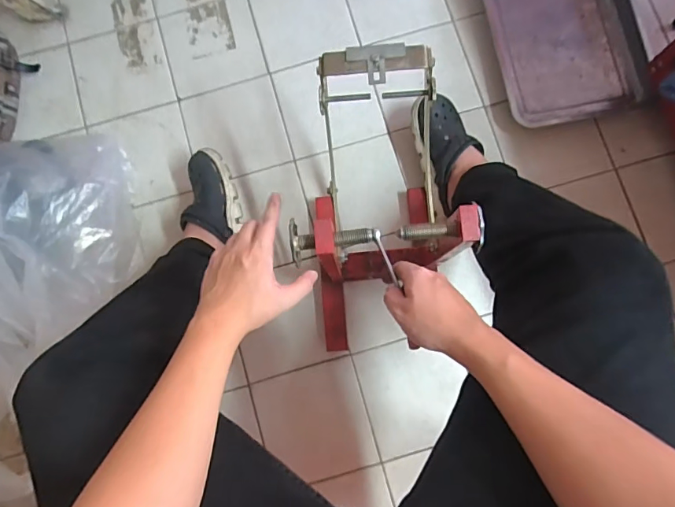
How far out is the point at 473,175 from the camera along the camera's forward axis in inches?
29.29

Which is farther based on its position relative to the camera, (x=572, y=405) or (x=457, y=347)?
(x=457, y=347)

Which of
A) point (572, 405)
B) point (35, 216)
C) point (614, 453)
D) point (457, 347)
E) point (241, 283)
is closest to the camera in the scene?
point (614, 453)

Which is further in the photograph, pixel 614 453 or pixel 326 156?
pixel 326 156

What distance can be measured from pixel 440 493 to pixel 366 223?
55.8cm

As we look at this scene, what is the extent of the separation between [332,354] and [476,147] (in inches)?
17.87

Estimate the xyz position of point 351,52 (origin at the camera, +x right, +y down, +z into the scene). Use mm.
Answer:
(16, -239, 536)

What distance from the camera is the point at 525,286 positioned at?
47.7cm

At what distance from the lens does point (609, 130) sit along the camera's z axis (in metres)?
0.851

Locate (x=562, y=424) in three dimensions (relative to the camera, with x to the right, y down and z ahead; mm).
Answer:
(159, 121, 320)

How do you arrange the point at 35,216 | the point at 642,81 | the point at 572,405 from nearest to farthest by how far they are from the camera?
1. the point at 572,405
2. the point at 35,216
3. the point at 642,81

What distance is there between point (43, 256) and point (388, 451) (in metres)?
0.682

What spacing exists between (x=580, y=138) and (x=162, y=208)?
0.825 meters

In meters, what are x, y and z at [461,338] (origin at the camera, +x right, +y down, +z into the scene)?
(0.106, 0.072, 0.386)

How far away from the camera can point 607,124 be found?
2.789 ft

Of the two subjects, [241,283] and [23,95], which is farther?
[23,95]

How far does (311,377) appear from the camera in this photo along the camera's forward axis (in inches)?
33.18

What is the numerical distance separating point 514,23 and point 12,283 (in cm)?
98.1

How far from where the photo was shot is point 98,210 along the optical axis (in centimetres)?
78.6

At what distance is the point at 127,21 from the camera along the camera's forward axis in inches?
36.49

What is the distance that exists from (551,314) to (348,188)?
20.75 inches

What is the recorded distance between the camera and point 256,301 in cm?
43.7

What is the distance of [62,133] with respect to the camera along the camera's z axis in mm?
900
